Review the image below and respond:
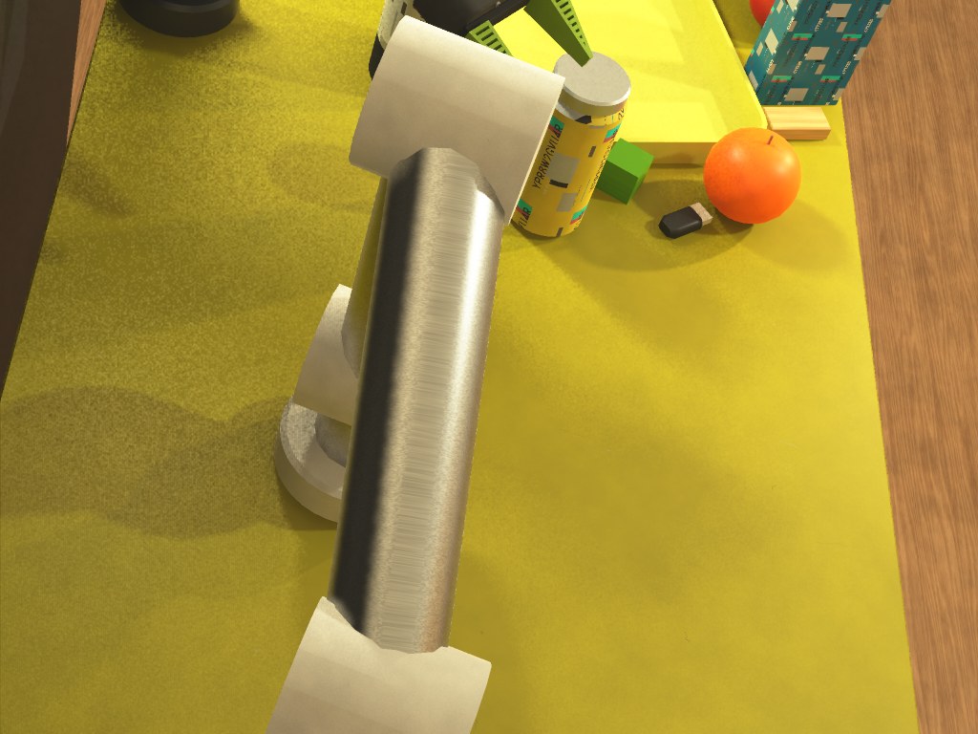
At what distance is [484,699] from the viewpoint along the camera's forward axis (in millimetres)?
1231

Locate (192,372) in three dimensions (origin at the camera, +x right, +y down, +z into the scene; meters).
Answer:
(-0.215, 0.004, 1.341)

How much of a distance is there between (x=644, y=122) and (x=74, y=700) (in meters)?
0.749

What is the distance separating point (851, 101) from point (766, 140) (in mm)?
1416

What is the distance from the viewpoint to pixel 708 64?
170.6 cm

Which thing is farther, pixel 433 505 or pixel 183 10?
pixel 183 10

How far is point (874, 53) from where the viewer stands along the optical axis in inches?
117.82

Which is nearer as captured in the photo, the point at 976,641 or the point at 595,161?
the point at 595,161

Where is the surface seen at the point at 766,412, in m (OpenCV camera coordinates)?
(0.218, 0.036, 1.456)

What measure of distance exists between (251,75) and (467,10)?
34.2cm

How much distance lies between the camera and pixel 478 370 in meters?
0.979

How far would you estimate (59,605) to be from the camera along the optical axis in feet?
3.926

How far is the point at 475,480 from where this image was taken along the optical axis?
52.88 inches

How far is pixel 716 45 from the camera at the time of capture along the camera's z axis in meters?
1.715

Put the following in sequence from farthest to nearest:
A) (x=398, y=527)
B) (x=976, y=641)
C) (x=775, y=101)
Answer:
(x=976, y=641)
(x=775, y=101)
(x=398, y=527)

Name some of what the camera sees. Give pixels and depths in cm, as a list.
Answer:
- plug (685, 221): 155.1 cm
- jar (574, 145): 143.1 cm

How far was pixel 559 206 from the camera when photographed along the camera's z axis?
1.483 metres

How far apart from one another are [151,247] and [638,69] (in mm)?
508
